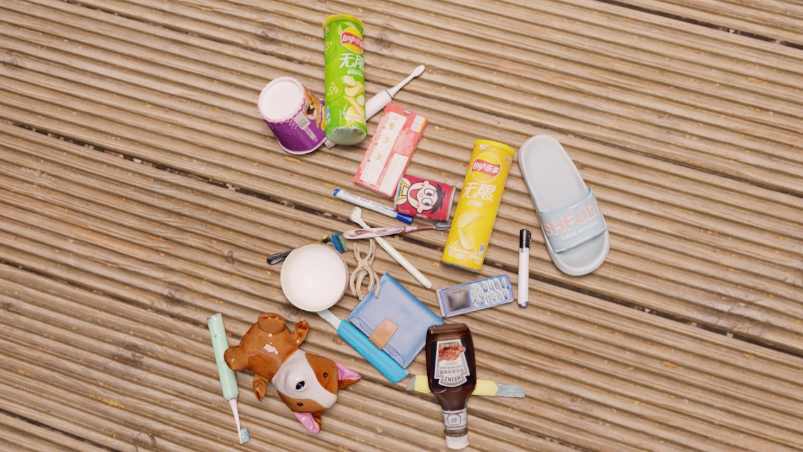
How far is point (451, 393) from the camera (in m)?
0.91
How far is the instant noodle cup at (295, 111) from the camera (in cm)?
97.1
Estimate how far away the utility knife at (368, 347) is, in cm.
97.6
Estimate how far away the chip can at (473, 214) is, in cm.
95.6
